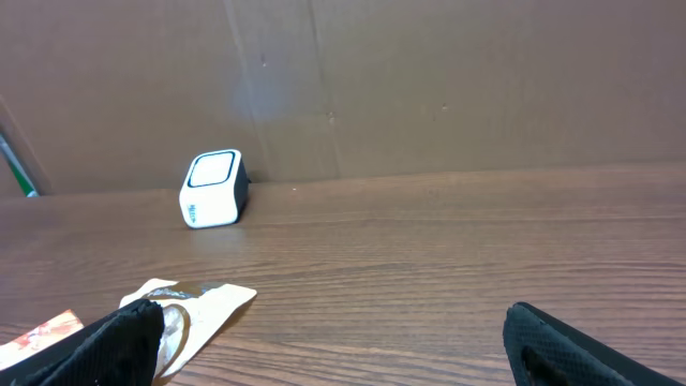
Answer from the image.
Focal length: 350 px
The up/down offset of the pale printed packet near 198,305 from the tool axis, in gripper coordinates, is 8.2 in down.
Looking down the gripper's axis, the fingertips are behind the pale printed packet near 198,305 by 9.1 in.
